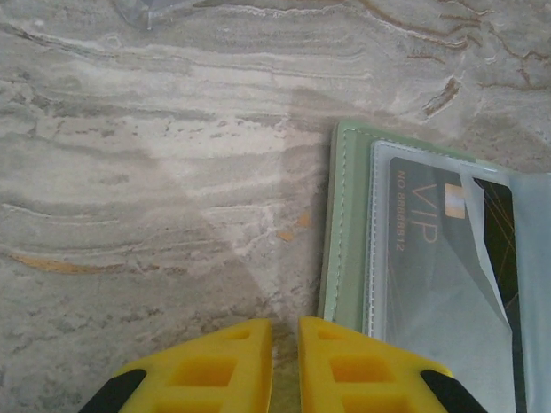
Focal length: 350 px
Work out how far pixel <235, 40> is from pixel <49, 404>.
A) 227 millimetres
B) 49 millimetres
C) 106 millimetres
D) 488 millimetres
C
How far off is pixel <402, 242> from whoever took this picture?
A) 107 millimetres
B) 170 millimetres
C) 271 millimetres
A
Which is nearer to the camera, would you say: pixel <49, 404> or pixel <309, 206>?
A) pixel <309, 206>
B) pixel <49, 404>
B
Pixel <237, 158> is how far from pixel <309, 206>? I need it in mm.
26 millimetres
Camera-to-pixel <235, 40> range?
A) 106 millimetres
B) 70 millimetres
A
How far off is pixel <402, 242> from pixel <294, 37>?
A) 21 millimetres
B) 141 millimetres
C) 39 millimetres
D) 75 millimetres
D
